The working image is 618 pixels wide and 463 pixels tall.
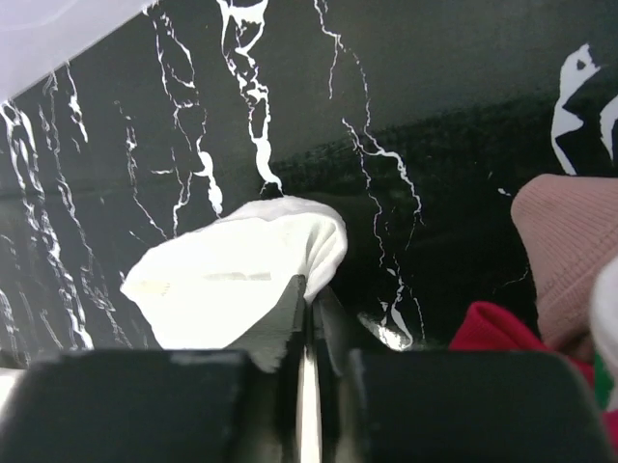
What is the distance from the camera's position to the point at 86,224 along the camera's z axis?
23.9cm

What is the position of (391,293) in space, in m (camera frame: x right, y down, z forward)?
(0.029, 0.021, 0.138)

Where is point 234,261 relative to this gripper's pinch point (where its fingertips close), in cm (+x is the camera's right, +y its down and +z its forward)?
(-3.1, -0.8, 1.1)

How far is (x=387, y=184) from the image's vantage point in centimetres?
13.0

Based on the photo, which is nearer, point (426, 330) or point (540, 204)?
point (540, 204)

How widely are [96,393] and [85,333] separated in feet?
0.94

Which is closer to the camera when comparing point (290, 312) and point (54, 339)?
point (290, 312)

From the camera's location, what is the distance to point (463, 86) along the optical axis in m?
0.11

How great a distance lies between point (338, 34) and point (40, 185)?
241mm

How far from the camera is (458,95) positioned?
11.3 centimetres

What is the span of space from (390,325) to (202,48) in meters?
0.14

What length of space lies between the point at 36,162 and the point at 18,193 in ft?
0.14

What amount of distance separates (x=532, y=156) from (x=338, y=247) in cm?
6.6

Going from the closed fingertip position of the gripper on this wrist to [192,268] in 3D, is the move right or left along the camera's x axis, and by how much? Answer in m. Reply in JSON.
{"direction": "left", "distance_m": 0.053}

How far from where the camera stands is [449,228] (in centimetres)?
12.2

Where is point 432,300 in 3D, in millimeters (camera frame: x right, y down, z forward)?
(41, 22, 131)

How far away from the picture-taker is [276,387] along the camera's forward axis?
0.04 m

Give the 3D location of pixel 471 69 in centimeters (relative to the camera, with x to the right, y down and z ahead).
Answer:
(4.6, -4.8, 10.9)

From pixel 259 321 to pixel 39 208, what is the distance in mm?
253

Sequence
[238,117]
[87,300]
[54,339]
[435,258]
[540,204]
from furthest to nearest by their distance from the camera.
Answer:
[54,339]
[87,300]
[238,117]
[435,258]
[540,204]

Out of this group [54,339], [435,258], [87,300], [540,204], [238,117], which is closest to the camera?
[540,204]

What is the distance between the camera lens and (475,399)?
32 millimetres

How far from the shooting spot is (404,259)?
13.3 cm

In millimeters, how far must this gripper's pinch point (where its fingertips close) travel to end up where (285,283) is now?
9

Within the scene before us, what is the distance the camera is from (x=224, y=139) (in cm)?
16.4

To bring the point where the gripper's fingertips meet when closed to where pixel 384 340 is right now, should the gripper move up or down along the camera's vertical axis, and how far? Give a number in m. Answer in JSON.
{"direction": "down", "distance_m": 0.021}

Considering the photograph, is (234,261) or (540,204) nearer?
(540,204)
